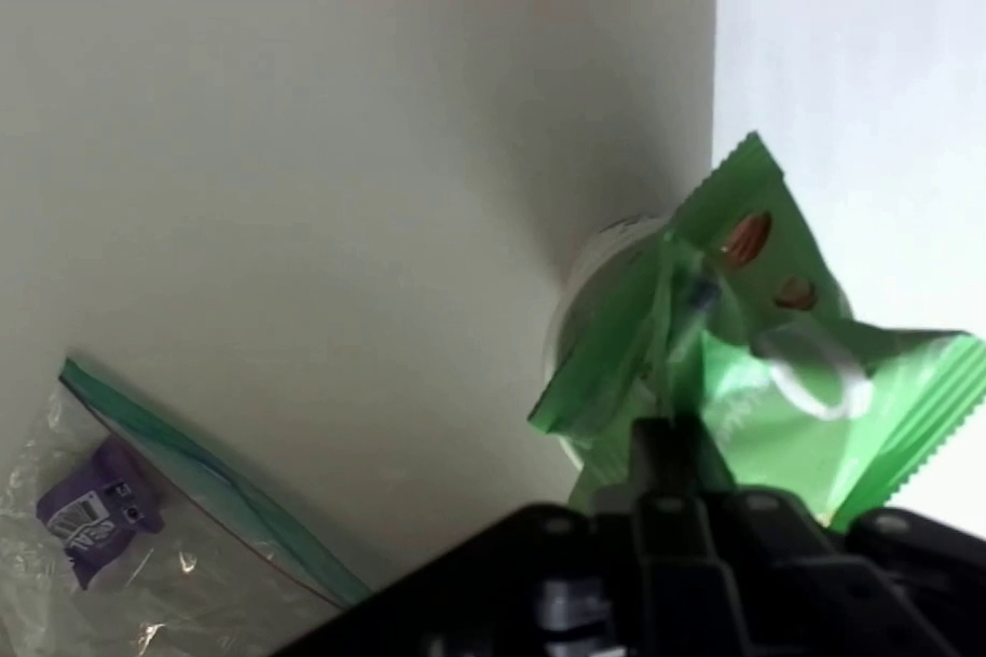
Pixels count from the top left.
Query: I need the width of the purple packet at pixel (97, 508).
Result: Just about 4.6 centimeters.
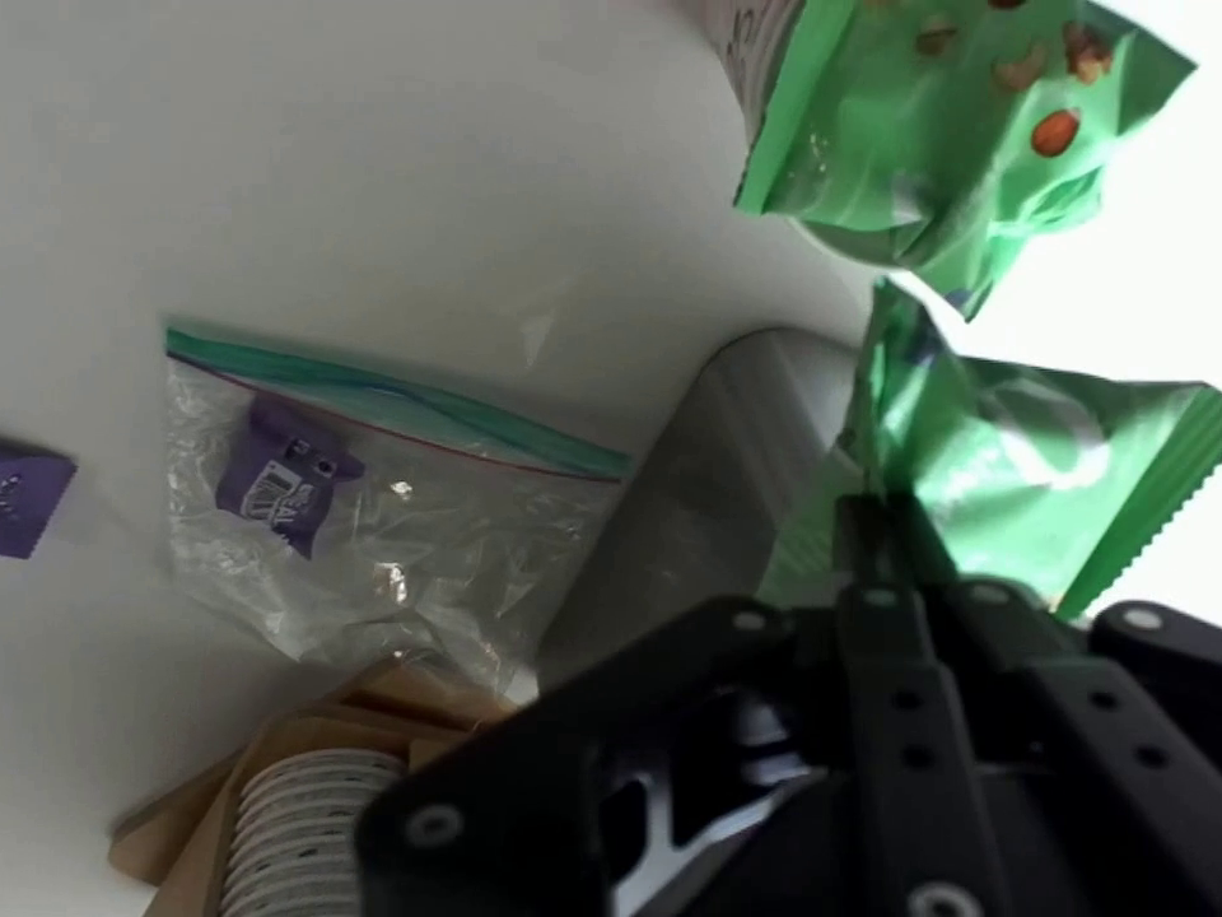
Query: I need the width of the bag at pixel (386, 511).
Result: Just about 17.3 centimeters.
